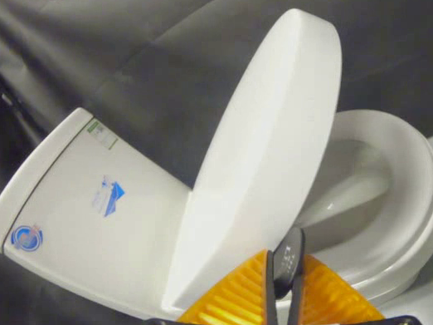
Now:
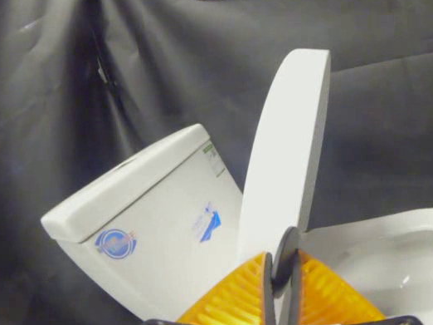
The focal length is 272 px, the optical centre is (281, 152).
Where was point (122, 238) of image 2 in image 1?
[29, 232]
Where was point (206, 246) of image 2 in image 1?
[112, 219]
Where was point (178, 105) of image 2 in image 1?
[78, 96]
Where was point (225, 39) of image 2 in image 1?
[91, 21]
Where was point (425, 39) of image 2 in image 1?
out of view
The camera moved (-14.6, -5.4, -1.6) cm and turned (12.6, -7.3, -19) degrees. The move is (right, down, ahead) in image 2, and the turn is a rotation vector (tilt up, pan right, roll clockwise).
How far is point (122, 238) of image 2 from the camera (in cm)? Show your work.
Same point in image 1: (29, 232)
Lens distortion: too large to triangulate
Depth: about 26.4 cm
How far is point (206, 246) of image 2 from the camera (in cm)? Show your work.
Same point in image 1: (112, 219)
Lens distortion: too large to triangulate
Depth: about 39.2 cm
